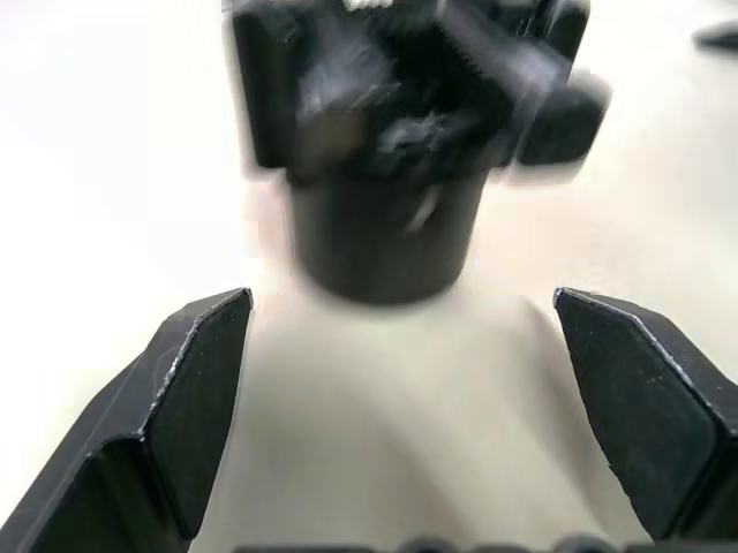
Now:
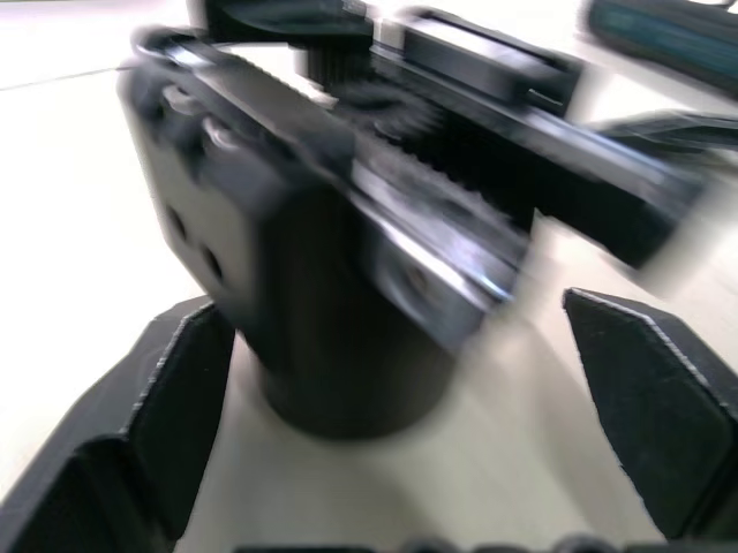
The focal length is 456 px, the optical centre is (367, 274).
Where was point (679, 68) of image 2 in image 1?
out of view
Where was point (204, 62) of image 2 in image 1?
out of view
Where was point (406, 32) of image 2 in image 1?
out of view
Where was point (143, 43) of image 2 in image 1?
out of view
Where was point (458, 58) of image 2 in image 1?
out of view
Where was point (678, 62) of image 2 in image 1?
out of view
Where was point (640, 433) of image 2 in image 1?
on the gripper
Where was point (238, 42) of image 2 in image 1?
out of view
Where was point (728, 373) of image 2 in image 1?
on the gripper
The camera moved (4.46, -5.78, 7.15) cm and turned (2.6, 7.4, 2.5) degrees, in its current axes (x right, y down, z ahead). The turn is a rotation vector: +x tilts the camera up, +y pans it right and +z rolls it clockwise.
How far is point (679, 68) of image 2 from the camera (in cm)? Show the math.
Same point in image 1: out of view, so can't triangulate
Estimated depth ≈ 27.0 cm
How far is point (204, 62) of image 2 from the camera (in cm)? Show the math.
Same point in image 1: out of view, so can't triangulate
Estimated depth ≈ 7.0 cm
